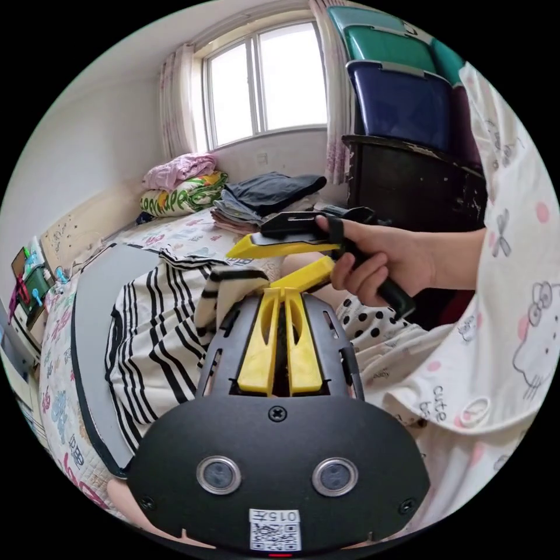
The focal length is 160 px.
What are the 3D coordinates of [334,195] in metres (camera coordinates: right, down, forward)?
(0.424, -0.724, 1.161)

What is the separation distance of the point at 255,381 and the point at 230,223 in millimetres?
892

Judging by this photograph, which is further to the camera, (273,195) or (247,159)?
(247,159)

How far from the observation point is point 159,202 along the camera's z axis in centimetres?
135.5

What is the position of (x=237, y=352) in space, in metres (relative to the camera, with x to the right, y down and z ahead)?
(-0.021, 0.032, 0.074)

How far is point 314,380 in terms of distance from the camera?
6.2cm

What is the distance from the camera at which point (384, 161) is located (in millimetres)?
445

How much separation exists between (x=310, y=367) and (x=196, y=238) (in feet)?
3.133

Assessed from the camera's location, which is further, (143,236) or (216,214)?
(143,236)

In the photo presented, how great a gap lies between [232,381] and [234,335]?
2.5 cm

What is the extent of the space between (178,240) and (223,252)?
438 mm

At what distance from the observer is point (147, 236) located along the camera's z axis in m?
1.044

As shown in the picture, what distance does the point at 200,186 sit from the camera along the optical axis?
1.380 m

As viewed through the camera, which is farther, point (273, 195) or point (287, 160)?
point (287, 160)

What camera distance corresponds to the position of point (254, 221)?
2.318 ft

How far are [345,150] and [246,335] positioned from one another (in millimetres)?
1319

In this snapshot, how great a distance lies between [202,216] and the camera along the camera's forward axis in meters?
1.226

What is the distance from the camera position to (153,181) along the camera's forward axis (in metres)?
1.262

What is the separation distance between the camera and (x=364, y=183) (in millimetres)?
571

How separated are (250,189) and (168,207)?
119.0 cm

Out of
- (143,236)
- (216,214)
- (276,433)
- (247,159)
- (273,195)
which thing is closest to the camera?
(276,433)

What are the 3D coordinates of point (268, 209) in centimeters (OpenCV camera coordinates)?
(-5.6, -33.5, 66.9)

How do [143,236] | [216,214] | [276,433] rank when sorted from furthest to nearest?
[143,236]
[216,214]
[276,433]
